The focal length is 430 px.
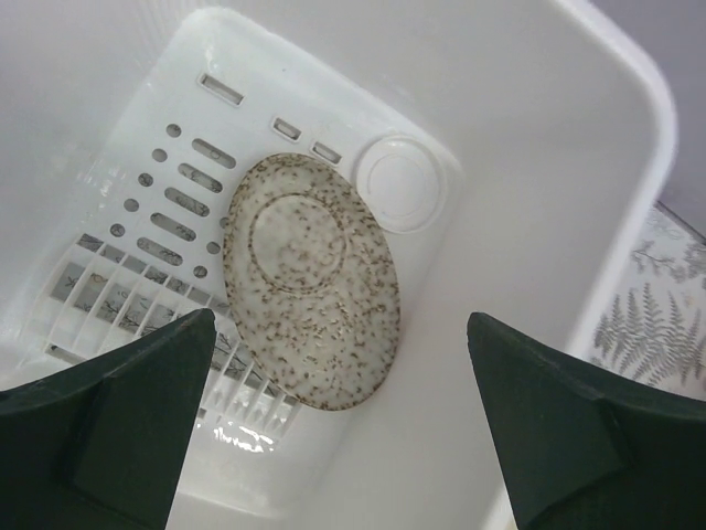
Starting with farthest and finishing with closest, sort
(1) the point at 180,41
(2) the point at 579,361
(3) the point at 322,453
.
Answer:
1. (3) the point at 322,453
2. (1) the point at 180,41
3. (2) the point at 579,361

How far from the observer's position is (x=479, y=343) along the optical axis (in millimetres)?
139

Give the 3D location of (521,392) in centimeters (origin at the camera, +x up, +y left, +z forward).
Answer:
(-3.0, -4.4, 10.6)

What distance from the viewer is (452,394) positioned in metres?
0.240

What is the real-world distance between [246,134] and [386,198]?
10.7 cm

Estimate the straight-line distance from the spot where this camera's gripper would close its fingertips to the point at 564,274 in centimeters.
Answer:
12.2

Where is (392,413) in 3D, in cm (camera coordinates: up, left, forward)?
(-9.5, -3.1, 28.4)

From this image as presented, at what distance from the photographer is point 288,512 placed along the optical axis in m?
0.303

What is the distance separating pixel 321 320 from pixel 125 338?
127 mm

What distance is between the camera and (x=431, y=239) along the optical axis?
324 millimetres

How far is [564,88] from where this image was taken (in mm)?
212

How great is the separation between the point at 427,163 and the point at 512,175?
0.223ft

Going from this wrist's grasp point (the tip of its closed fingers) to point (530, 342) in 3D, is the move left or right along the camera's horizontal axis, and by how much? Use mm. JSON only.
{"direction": "right", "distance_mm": 50}

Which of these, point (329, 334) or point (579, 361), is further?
point (329, 334)

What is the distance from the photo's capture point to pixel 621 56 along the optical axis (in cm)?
18.7

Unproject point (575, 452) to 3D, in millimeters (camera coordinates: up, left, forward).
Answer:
(-35, -44, 82)

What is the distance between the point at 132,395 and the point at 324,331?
21.0 centimetres

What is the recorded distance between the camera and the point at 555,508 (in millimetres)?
89

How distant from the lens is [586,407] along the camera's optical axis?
77mm

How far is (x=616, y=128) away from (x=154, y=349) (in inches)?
8.73

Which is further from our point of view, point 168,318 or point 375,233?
point 375,233

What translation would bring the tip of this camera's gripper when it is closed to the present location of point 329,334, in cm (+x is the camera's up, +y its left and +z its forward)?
(-2.7, 0.9, 15.1)

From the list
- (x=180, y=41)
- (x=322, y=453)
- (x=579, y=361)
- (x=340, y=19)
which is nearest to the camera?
(x=579, y=361)

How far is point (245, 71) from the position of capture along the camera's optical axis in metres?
0.286

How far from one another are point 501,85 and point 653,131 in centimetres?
7.7

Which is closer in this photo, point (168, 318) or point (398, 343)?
point (168, 318)

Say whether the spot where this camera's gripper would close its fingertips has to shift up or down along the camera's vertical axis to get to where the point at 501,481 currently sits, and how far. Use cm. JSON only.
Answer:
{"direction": "down", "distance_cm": 7.3}
